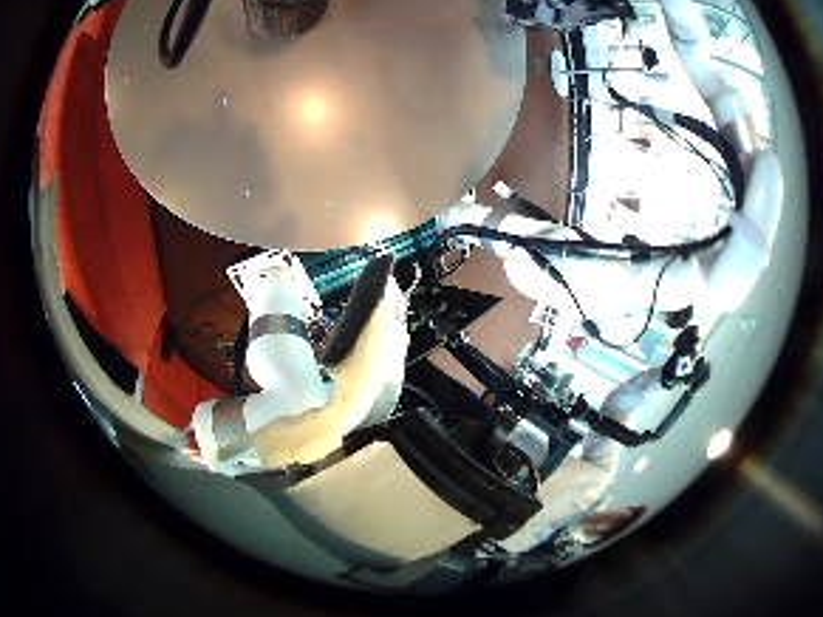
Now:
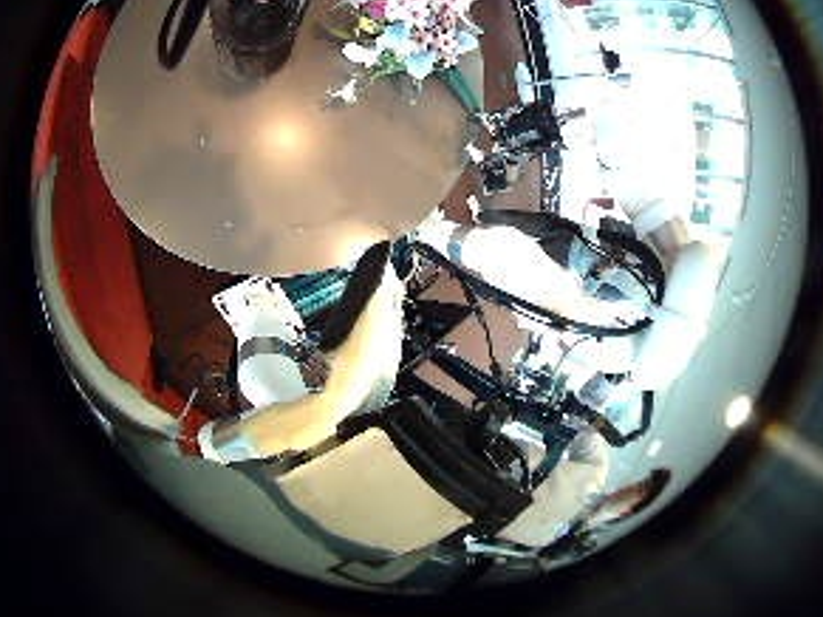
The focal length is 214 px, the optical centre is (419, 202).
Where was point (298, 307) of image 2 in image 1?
[316, 284]
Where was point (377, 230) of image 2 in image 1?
[406, 208]
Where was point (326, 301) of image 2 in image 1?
[347, 278]
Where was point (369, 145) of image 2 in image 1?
[405, 116]
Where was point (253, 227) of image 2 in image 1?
[274, 197]
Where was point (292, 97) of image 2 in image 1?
[325, 58]
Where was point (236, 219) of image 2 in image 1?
[256, 186]
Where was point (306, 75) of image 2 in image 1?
[341, 36]
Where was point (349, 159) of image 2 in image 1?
[383, 129]
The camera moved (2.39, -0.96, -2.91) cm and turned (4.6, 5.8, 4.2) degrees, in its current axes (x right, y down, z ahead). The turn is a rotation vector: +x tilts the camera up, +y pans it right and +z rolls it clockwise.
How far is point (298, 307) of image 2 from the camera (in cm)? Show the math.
In image 1: (316, 284)
Lens distortion: too large to triangulate
Depth ≈ 38.6 cm
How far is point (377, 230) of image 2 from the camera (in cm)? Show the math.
In image 1: (406, 208)
Lens distortion: small
Without the rotation = (406, 208) rotated by (-4.6, -5.8, -4.2) degrees = (385, 227)
Parallax in x = 385 − 377 = 8 px, too small to triangulate
Depth ≈ 41.0 cm
